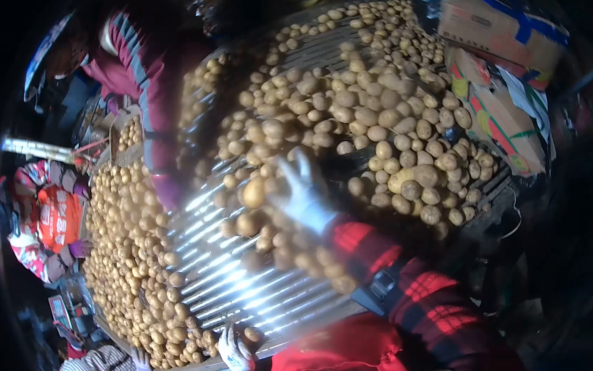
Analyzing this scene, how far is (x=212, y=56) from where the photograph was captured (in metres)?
0.67

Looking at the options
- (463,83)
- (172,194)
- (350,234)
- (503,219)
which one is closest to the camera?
(350,234)

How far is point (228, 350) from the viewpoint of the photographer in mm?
422

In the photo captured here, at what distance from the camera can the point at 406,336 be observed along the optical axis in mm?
193

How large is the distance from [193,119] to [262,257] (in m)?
0.50

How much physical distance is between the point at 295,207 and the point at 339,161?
7.54 inches

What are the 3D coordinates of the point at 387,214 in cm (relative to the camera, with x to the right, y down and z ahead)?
(20.6, 6.5, 45.7)

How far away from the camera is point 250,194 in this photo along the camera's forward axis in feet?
1.60

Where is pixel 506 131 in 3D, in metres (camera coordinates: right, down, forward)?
(0.507, -0.158, 0.327)

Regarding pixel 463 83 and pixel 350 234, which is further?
pixel 463 83

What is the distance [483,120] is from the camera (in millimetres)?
382

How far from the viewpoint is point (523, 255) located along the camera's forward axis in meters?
0.86

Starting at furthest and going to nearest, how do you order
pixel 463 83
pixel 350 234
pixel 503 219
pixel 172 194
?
pixel 503 219, pixel 172 194, pixel 463 83, pixel 350 234

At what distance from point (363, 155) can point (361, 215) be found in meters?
0.16

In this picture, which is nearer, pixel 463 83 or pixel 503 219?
pixel 463 83

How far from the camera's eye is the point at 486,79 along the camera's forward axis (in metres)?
0.32

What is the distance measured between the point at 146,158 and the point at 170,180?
0.17 m

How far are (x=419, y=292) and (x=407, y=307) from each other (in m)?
0.03

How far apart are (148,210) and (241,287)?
0.40 m

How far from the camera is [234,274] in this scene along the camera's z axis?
54.3 cm

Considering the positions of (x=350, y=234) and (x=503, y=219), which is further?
(x=503, y=219)

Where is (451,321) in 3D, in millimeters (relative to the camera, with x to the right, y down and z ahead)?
(172, 151, 158)

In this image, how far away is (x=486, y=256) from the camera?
90.3 centimetres
